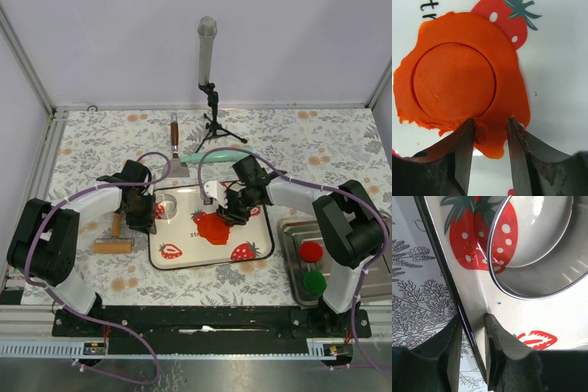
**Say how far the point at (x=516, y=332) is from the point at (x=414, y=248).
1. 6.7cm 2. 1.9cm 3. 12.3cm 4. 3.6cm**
3

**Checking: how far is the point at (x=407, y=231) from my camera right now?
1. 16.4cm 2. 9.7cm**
2

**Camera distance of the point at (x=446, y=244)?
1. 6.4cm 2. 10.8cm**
2

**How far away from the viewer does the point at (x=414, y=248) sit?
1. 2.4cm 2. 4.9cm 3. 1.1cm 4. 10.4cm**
4

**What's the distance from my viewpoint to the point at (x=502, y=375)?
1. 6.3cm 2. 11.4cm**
1

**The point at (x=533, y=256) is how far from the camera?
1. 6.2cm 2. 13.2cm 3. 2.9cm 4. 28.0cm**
2

